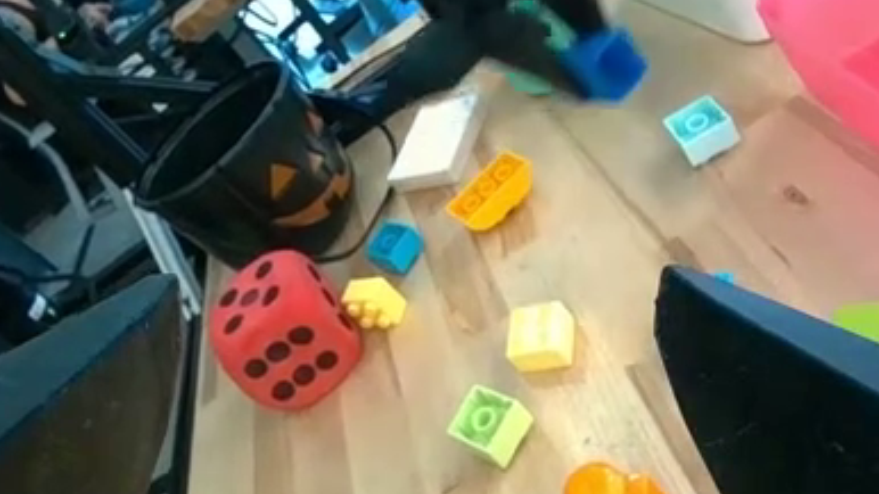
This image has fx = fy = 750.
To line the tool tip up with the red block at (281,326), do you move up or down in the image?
It's down.
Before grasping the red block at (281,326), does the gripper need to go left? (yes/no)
Yes
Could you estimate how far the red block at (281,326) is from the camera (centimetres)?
Maybe 49.2 centimeters.
